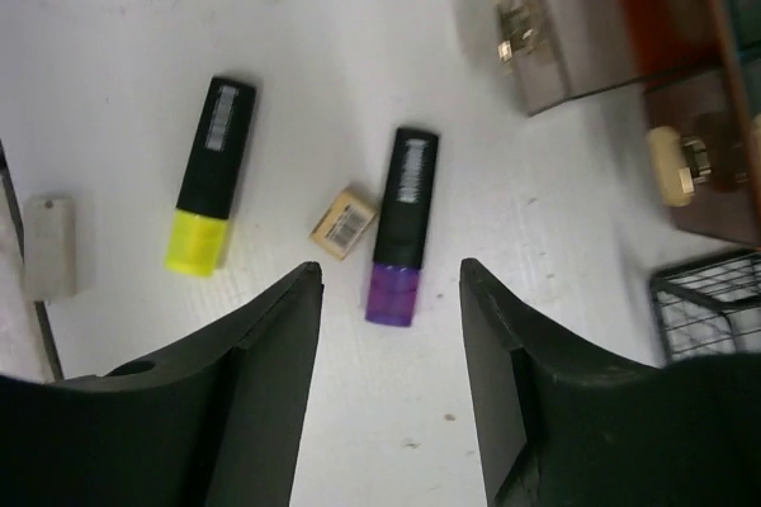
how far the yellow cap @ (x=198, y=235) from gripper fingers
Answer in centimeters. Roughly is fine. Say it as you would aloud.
Fifteen centimetres

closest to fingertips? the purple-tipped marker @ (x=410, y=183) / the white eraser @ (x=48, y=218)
The purple-tipped marker

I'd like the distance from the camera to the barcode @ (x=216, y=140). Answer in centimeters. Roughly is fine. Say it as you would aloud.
Twenty-six centimetres

